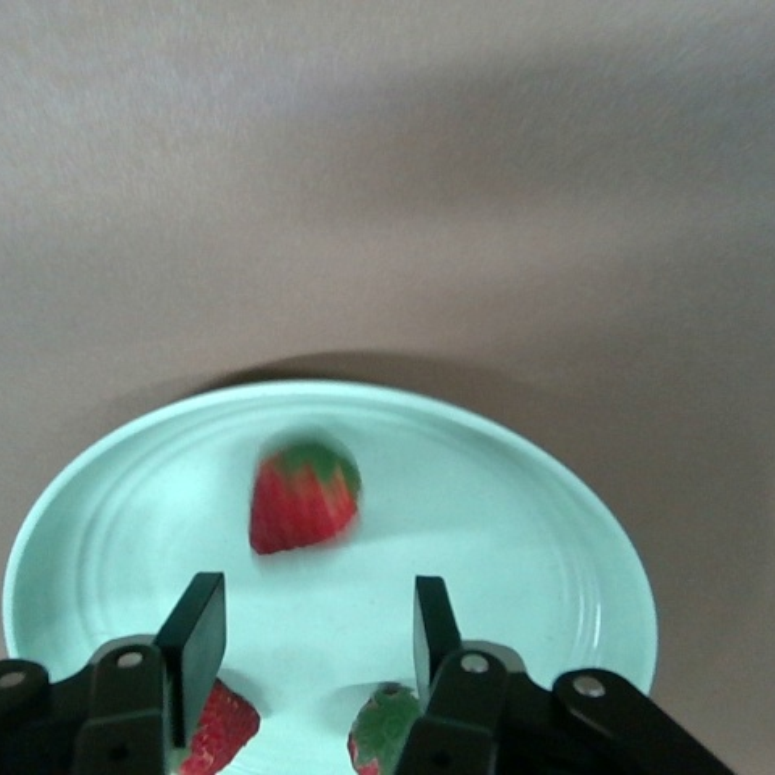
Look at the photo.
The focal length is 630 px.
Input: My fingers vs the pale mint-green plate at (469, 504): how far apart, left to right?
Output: The left-right offset of the pale mint-green plate at (469, 504) with respect to the end effector is 44 mm to the right.
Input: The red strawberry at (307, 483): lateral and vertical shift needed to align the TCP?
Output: Depth aside, aligning with the red strawberry at (307, 483) needs a move of 4 mm to the left and 34 mm up.
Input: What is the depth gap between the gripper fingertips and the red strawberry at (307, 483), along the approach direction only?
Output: The forward offset of the red strawberry at (307, 483) from the gripper's fingertips along the gripper's axis is 24 mm.
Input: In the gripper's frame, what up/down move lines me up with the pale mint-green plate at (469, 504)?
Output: The gripper's vertical error to the pale mint-green plate at (469, 504), expressed in its own frame, is 26 mm up.
